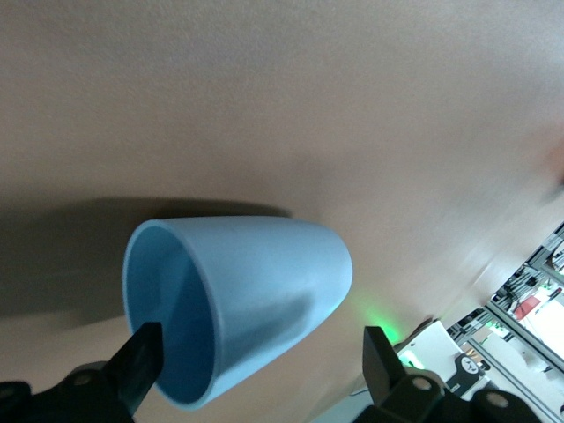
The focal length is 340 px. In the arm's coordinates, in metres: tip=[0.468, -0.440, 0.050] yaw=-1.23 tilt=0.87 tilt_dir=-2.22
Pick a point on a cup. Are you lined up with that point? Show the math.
Cup: at (256, 294)
Spot straight below the gripper: (263, 344)
Error right in the picture ≈ 0.000 m
Error up in the picture ≈ 0.047 m
Picture right, in the arm's axes = (cos(yaw), sin(yaw)) = (cos(-1.23), sin(-1.23)) = (0.334, -0.942)
Picture up, in the arm's axes = (-sin(yaw), cos(yaw)) = (0.942, 0.334)
Move = error right × picture right + error up × picture up = 0.000 × (0.334, -0.942) + 0.047 × (0.942, 0.334) = (0.044, 0.016) m
Target = tip + move = (0.468, -0.440) + (0.044, 0.016) = (0.512, -0.424) m
Distance to move = √(0.044² + 0.016²) = 0.047 m
Lined up (within 0.02 m)? 0.047 ≥ 0.02, so no
